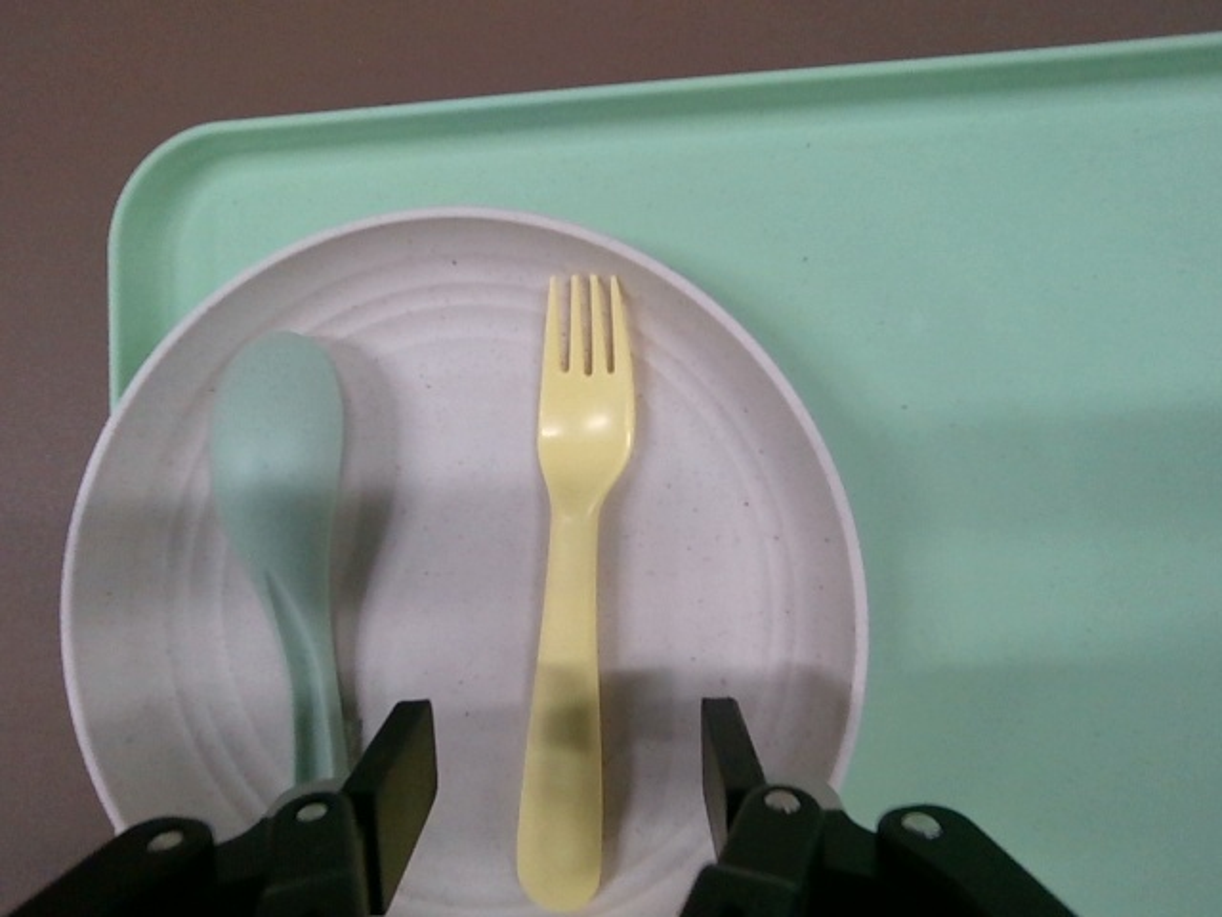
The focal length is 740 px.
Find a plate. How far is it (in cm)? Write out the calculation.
Position in the image: (732, 583)
Edges: (65, 565), (859, 559)
Span in the image = √((859 − 65)² + (565 − 559)²) = 794 px
Real span ≈ 19.6 cm
Distance from the camera = focal length × real span / span in the image = 740 × 19.6 / 794 = 18.3 cm
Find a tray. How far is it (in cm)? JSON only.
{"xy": [969, 247], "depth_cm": 18.8}
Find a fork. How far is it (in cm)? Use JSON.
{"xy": [587, 396], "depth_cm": 18.7}
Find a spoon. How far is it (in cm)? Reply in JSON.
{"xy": [277, 411], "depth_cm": 18.3}
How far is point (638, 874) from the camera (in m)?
0.191
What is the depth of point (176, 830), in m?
0.106
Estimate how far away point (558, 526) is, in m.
0.187
